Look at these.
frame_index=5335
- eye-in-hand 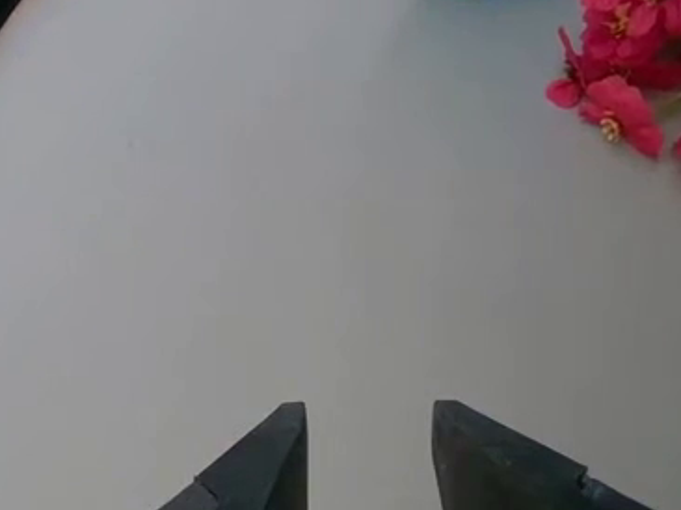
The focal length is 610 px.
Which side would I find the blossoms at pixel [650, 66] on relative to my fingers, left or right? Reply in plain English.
With respect to the fingers, the blossoms at pixel [650, 66] are located on the right.
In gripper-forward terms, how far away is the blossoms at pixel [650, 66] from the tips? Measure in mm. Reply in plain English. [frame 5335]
The blossoms at pixel [650, 66] lie ahead of the gripper tips, along the gripper axis, by 163 millimetres.
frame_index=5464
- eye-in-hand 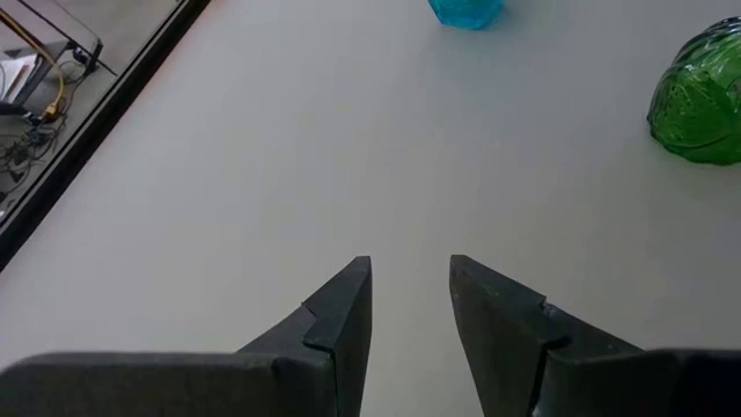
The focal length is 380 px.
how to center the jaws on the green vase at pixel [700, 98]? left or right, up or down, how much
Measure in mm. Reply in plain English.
Aligning the claw with the green vase at pixel [700, 98] in the end effector's frame takes 160 millimetres to the right and 45 millimetres up.
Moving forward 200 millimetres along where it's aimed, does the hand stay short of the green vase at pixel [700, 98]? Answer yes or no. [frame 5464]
no
